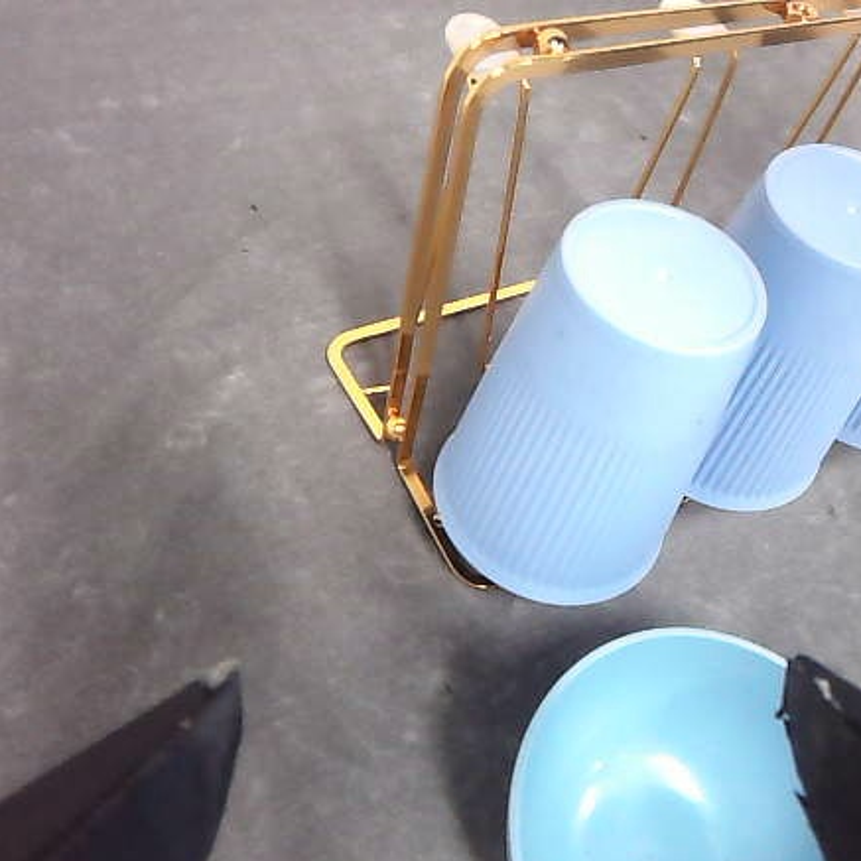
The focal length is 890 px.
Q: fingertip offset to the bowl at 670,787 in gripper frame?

right: 5.1 centimeters, down: 13.4 centimeters and forward: 14.1 centimeters

